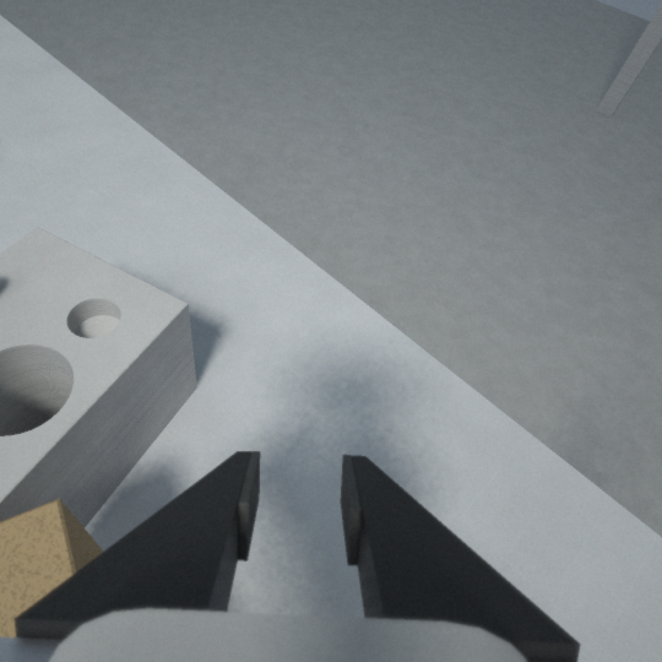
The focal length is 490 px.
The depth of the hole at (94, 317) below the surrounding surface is 0.5 inches.
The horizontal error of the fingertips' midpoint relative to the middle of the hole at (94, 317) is 4.5 inches.
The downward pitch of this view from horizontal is 51°.
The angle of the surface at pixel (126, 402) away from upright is 0°.
